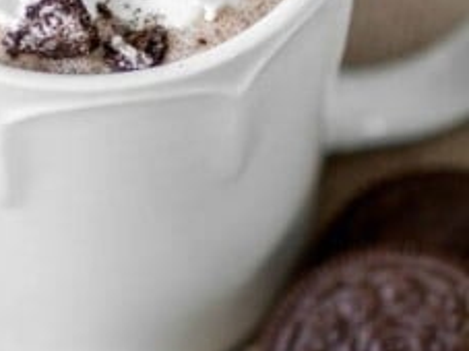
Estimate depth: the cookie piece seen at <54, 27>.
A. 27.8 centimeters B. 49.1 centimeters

B

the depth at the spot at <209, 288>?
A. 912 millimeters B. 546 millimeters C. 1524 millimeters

B

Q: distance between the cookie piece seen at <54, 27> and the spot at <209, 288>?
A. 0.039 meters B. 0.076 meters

B

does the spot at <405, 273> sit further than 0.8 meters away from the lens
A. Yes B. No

B

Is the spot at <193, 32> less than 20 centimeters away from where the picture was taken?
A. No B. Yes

A

